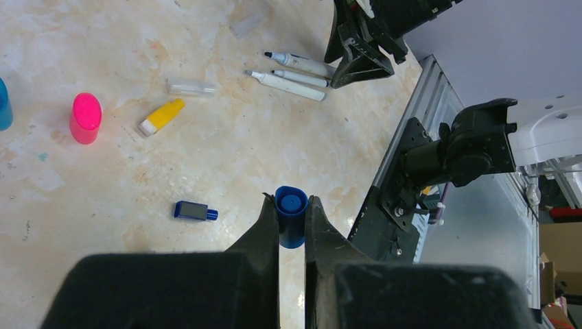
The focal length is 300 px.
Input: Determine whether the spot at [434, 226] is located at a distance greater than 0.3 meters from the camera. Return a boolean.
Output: True
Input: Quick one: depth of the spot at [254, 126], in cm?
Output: Close to 30.4 centimeters.
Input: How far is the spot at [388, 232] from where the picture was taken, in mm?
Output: Depth: 398 millimeters.
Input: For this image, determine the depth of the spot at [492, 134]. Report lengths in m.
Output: 0.331 meters.
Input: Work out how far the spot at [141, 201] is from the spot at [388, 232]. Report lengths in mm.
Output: Close to 305 millimeters.
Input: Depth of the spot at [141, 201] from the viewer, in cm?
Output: It's about 22.3 centimeters away.
